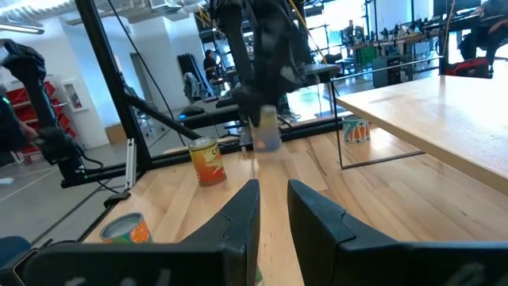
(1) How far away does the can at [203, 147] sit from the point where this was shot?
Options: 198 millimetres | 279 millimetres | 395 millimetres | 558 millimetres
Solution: 558 millimetres
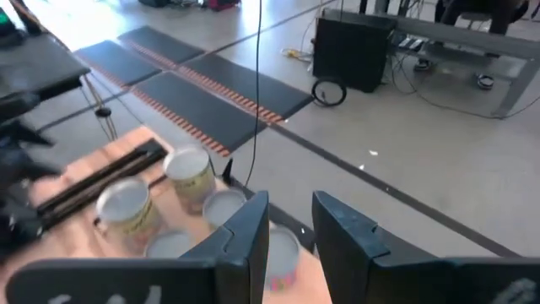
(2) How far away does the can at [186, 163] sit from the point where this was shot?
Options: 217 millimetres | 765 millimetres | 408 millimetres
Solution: 408 millimetres
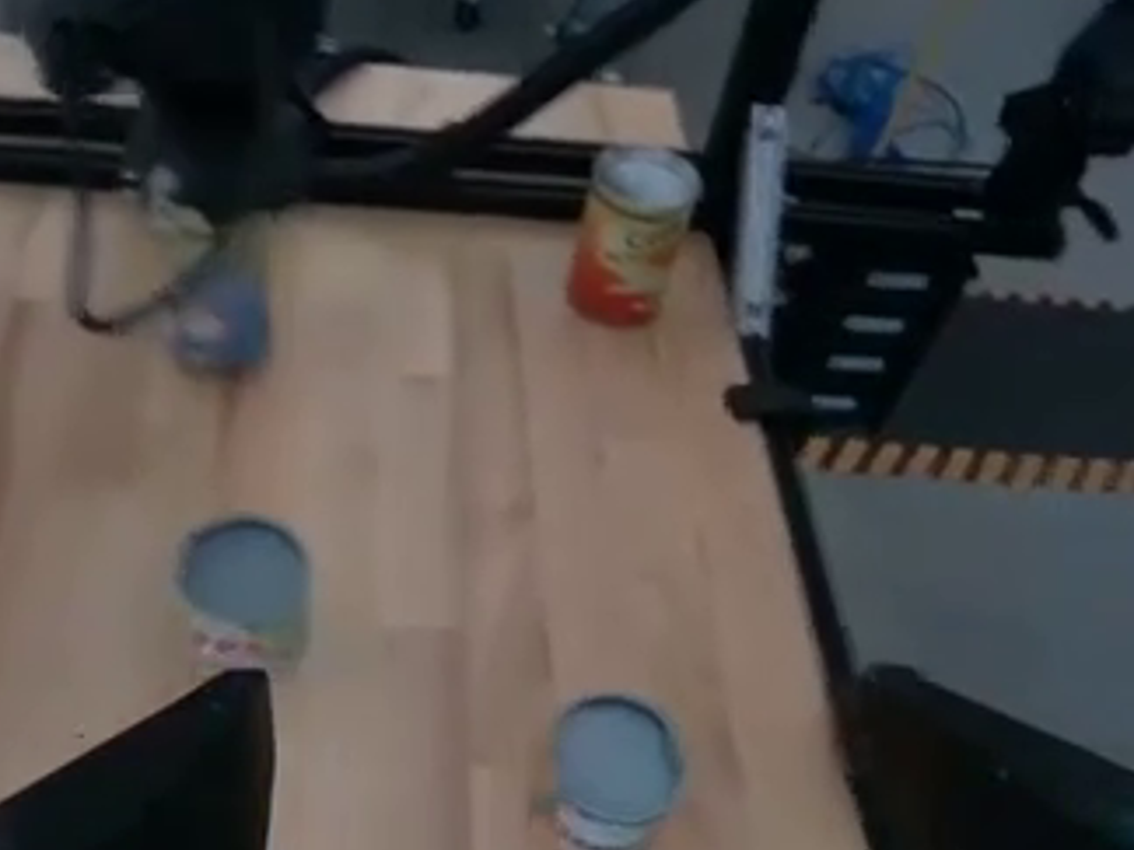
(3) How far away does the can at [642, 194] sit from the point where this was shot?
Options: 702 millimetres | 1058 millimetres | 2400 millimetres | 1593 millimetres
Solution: 702 millimetres
